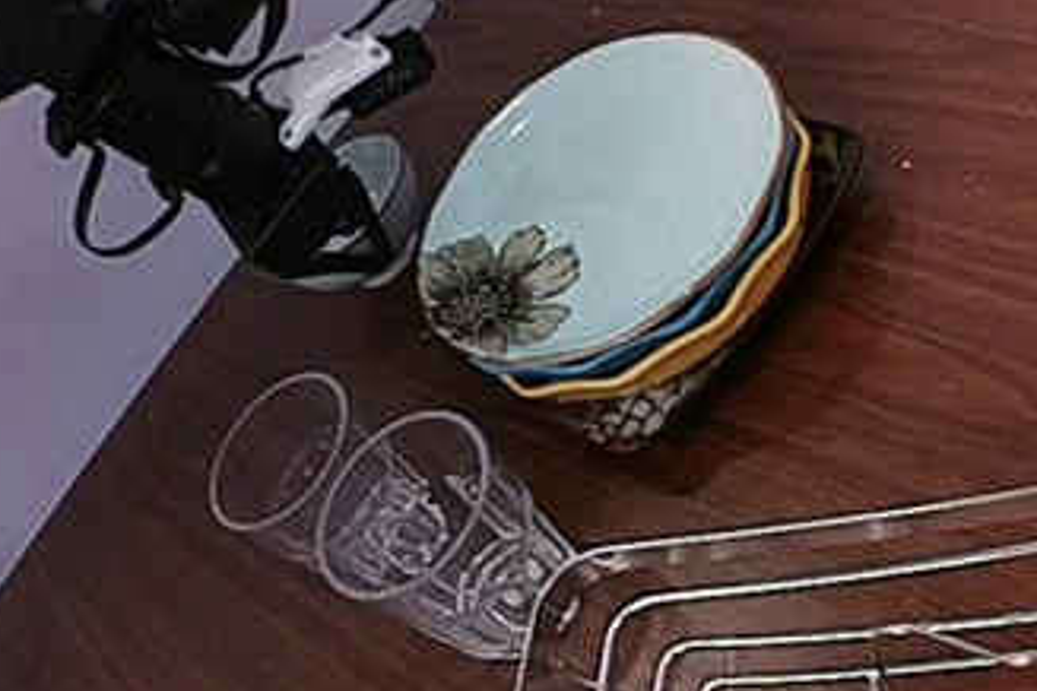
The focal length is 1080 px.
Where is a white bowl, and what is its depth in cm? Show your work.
Pixel: (607, 191)
Opposite edges: (456, 344), (745, 54)
Size in pixels = √((745 − 456)² + (344 − 54)²) = 409 px
Real size ≈ 19.2 cm
Distance = focal length × real size / size in pixels = 1080 × 19.2 / 409 = 50.7 cm
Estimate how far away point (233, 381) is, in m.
0.726
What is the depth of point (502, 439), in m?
0.535
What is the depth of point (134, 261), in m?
0.826
